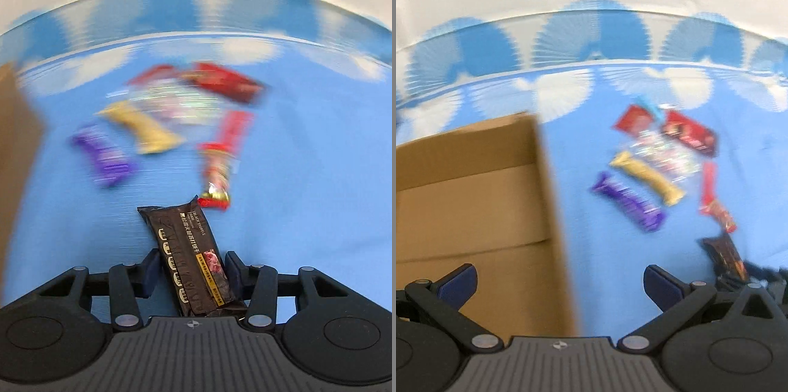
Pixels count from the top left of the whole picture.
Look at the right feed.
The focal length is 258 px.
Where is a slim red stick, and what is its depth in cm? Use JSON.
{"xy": [708, 183], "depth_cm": 38.5}
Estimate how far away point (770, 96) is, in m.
0.448
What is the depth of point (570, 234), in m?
0.375
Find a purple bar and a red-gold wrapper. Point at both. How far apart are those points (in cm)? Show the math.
Purple bar: at (628, 201), depth ≈ 37.9 cm
Red-gold wrapper: at (722, 215), depth ≈ 36.1 cm
Difference across the image ≈ 16.1 cm
Depth difference = 37.9 - 36.1 = 1.8 cm
Straight-line distance = sqrt(difference across the image^2 + depth difference^2) = sqrt(16.1^2 + 1.8^2) = 16.2 cm
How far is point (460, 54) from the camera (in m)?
0.443
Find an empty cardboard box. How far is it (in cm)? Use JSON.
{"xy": [455, 153], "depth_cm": 34.6}
